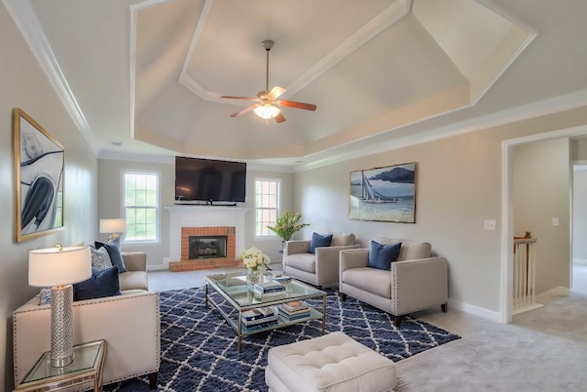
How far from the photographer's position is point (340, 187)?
240 inches

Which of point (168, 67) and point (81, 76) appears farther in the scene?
point (168, 67)

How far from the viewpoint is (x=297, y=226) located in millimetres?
6774

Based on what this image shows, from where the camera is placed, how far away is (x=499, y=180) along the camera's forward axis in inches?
141

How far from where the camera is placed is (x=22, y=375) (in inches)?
70.9

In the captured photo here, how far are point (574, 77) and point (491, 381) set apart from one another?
2.65 meters

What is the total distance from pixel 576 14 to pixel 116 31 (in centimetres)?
305

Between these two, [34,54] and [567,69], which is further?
[567,69]

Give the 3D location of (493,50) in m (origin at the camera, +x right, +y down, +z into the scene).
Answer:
(1.90, -1.39, 2.92)

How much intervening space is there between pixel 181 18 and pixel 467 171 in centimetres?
370

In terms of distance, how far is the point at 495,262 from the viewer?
3.61m

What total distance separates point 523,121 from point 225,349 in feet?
13.0

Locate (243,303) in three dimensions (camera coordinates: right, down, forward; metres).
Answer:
(-0.47, 1.03, 2.84)

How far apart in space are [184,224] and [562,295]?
6.70 meters

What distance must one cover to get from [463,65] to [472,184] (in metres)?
1.45

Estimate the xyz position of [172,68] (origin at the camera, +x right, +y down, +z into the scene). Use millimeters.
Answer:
(-1584, -1663, 3933)

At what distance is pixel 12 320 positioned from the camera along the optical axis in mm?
1833

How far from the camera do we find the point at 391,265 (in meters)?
3.52

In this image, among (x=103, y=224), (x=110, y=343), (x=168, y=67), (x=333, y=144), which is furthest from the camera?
(x=333, y=144)

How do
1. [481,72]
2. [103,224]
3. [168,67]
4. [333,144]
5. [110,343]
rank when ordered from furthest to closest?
[333,144] → [103,224] → [168,67] → [481,72] → [110,343]

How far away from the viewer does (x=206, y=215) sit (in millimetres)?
6597

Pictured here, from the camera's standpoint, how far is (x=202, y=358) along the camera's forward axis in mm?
2615
